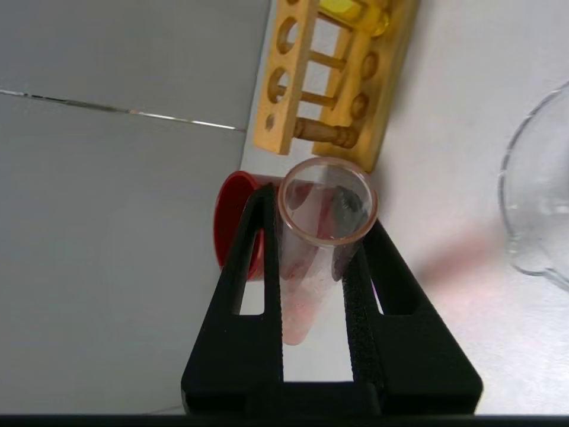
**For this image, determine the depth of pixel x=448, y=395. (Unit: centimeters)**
Roughly 6.6 centimeters.

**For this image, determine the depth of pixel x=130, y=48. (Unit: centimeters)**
Roughly 37.2 centimeters.

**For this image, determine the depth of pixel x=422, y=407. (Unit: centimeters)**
Roughly 6.7 centimeters.

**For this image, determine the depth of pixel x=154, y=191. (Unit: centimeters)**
Roughly 43.5 centimeters.

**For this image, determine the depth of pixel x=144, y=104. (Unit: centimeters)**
Roughly 39.6 centimeters.

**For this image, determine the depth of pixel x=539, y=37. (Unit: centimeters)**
Roughly 20.0 centimeters.

